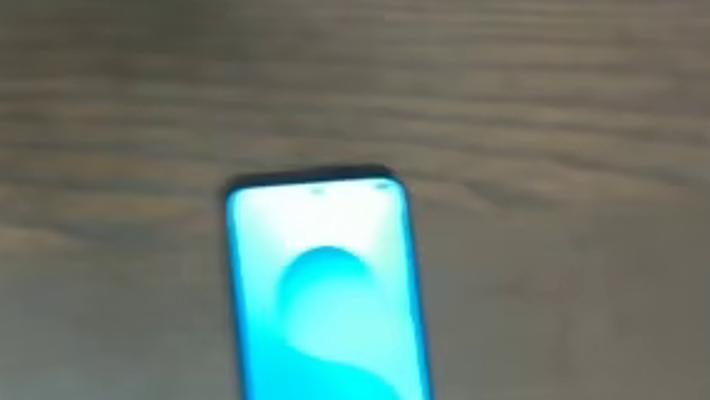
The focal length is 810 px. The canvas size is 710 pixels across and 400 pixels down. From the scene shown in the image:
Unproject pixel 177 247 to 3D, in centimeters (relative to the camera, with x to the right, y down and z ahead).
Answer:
(-7.2, 1.9, 31.8)

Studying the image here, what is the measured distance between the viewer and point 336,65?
35.2 cm

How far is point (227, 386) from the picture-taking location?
314 millimetres

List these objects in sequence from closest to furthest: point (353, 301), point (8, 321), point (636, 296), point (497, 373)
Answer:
point (8, 321) < point (353, 301) < point (497, 373) < point (636, 296)

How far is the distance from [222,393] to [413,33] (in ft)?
0.578

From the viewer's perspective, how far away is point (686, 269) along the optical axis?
383 mm

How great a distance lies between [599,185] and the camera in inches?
14.90

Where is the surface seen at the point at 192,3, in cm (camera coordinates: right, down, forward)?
(-6.9, -8.3, 33.9)

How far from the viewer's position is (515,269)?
0.359m

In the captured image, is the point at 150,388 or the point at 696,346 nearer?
the point at 150,388

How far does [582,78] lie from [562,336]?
0.117m

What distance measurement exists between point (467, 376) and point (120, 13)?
0.209 metres

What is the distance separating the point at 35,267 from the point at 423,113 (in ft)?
0.576

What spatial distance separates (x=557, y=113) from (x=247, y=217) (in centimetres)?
15.1

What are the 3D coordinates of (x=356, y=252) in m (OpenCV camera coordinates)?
(-0.001, 0.021, 0.329)

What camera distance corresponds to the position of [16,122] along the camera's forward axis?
308mm

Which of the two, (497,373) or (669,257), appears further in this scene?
(669,257)

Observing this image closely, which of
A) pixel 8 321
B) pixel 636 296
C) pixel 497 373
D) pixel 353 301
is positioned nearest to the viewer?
pixel 8 321

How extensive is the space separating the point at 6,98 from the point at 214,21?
0.092 meters

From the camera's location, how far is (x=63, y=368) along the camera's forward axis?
29.6cm

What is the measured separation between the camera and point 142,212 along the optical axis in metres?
0.316

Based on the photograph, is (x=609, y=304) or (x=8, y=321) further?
(x=609, y=304)

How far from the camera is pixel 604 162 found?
15.00 inches
